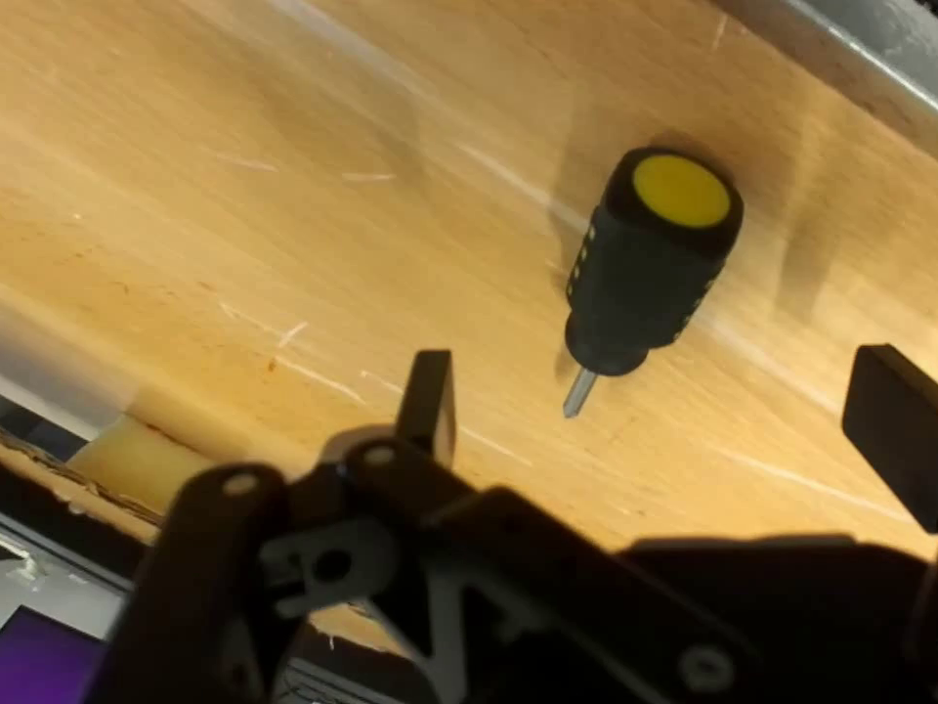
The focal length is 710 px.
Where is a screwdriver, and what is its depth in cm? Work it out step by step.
Position in the image: (647, 264)
Opposite edges: (575, 258), (691, 316)
Size in the image = √((691 − 575)² + (316 − 258)²) = 130 px
Physical size ≈ 2.9 cm
Depth = focal length × physical size ÷ size in the image = 710 × 2.9 ÷ 130 = 15.8 cm
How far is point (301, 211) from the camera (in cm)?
22.3
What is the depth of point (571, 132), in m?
0.17
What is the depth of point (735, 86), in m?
0.15
